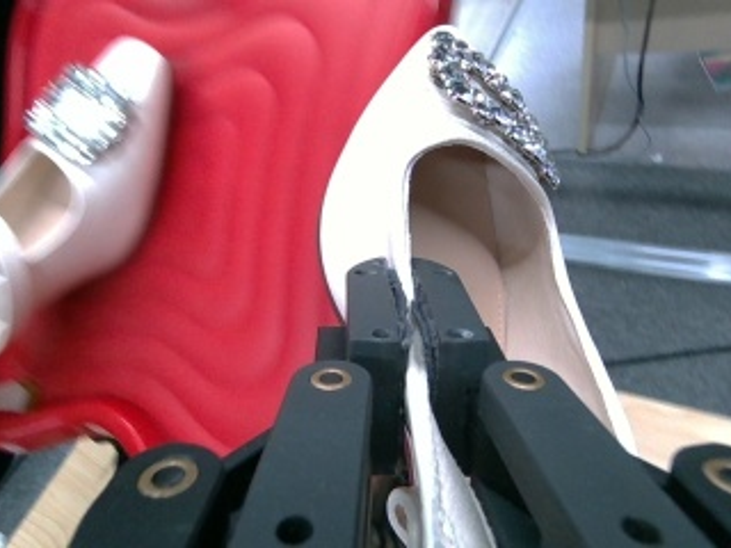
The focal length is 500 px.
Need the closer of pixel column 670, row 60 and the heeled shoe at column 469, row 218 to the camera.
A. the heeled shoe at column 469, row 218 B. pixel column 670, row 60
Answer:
A
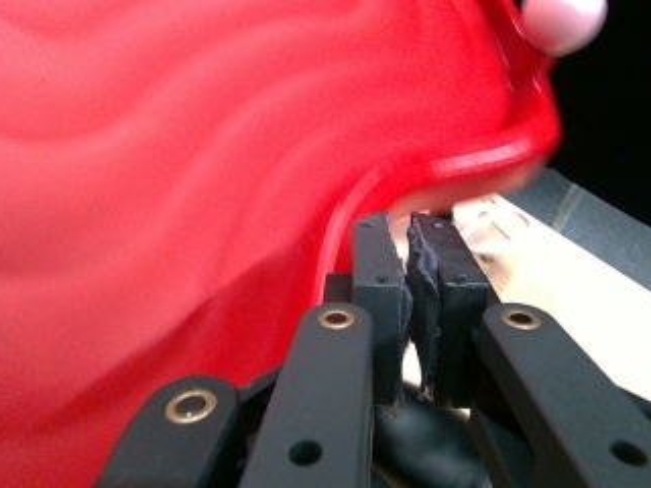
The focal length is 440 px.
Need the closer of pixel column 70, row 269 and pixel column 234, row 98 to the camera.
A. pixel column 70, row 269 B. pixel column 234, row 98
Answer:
A
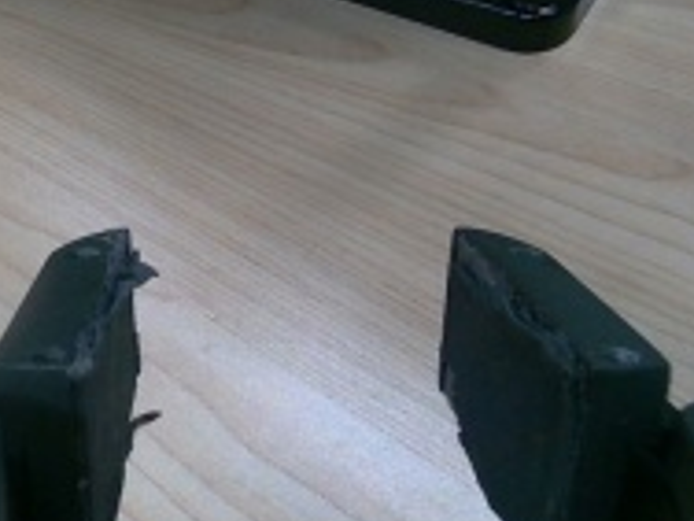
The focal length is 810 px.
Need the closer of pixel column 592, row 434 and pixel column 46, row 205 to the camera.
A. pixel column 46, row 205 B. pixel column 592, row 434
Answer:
B
